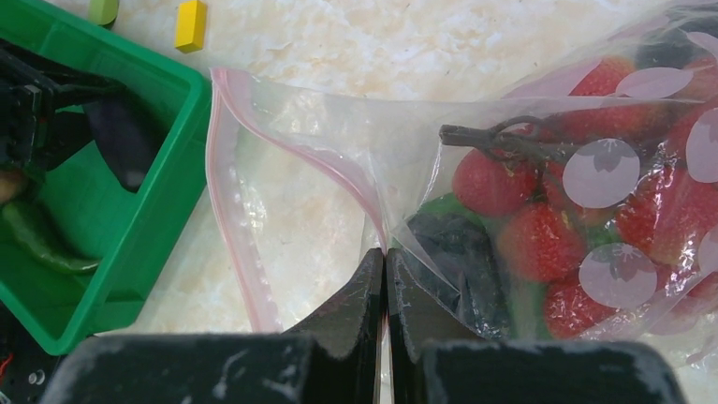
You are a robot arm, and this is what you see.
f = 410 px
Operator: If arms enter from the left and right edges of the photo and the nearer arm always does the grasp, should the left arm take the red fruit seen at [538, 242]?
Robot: no
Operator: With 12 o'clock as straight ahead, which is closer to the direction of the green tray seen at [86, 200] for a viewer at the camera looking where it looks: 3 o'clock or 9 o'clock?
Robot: 9 o'clock
